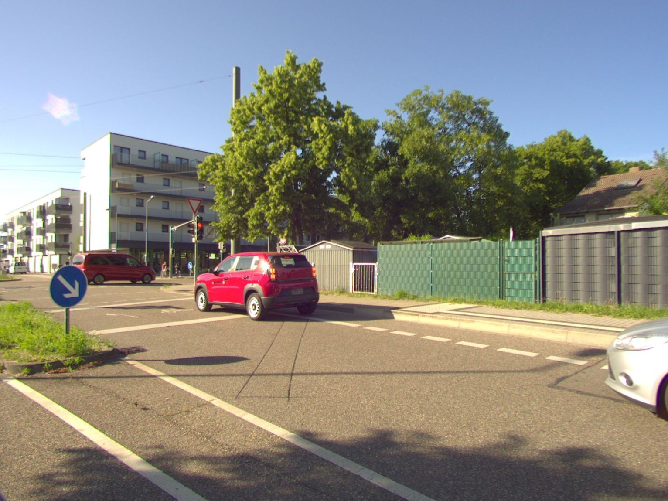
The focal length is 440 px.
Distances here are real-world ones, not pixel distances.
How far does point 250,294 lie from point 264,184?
11.4m

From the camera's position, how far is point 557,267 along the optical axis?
11007 millimetres

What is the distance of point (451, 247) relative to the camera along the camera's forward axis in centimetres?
1290

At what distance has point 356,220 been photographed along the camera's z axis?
2724cm

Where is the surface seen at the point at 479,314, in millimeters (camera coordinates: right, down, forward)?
(2950, 1267, 8990)

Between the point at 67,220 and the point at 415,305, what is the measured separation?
7198 cm

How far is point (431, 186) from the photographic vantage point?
2479 cm

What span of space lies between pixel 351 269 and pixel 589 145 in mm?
42443

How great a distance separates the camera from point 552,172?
1471 inches

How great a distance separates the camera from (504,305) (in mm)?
10593

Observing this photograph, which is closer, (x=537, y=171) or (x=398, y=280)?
(x=398, y=280)

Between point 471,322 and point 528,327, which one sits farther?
point 471,322

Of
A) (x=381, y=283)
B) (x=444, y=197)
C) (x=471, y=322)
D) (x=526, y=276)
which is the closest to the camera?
(x=471, y=322)

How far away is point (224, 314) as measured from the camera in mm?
10545

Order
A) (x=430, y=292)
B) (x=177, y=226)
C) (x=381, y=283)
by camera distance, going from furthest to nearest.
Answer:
(x=177, y=226)
(x=381, y=283)
(x=430, y=292)

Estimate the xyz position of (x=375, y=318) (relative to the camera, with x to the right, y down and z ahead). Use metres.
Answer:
(0.93, 1.49, 9.89)

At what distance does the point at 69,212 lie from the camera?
6735 cm

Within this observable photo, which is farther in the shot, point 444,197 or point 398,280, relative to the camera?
point 444,197

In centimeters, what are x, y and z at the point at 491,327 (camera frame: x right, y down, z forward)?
(299, 143, 844)

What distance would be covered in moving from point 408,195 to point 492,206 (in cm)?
601

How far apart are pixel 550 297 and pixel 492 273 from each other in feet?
4.98

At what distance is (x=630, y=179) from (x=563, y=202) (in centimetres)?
461

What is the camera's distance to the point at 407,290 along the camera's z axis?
43.5 feet
